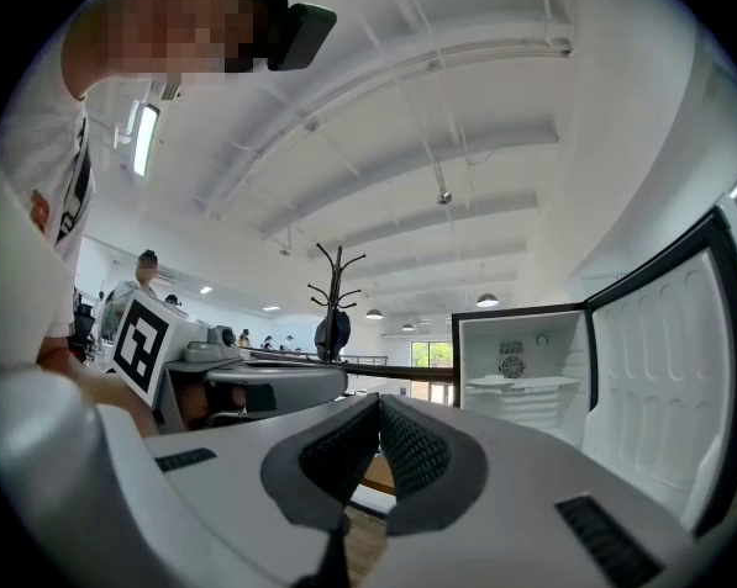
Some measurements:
Question: How much farther from the viewer is the spot at pixel 243,151 than the black coat rack located at 331,317? No need to be exact. Answer in a sentence.
Answer: Seen from the camera, the spot at pixel 243,151 lies further off than the black coat rack located at 331,317 by about 127 centimeters.

Question: How far is the spot at pixel 266,401 from where the picture was taken? No need to be exact. Answer in a sentence.
Answer: The camera is separated from the spot at pixel 266,401 by 14 centimeters.

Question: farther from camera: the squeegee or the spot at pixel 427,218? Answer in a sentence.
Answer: I'd need a view that shows the squeegee, and this one doesn't.

